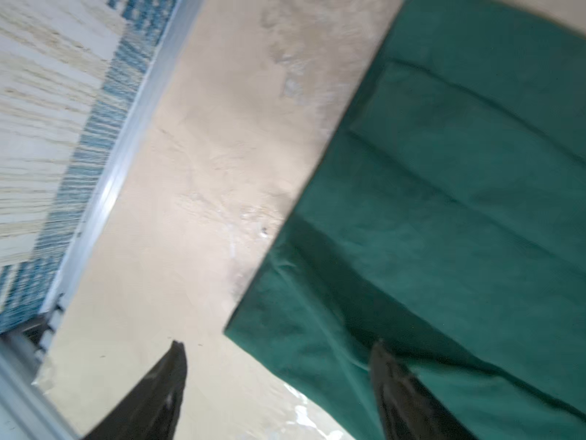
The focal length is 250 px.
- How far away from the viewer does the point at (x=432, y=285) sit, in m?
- 0.160 m
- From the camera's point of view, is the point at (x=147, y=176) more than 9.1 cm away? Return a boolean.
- true
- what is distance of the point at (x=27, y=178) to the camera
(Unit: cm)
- 20.4 cm
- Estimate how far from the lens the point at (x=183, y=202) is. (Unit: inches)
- 7.7 in
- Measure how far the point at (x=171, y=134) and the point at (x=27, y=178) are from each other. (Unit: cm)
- 14.3 cm
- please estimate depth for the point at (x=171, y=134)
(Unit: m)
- 0.192 m
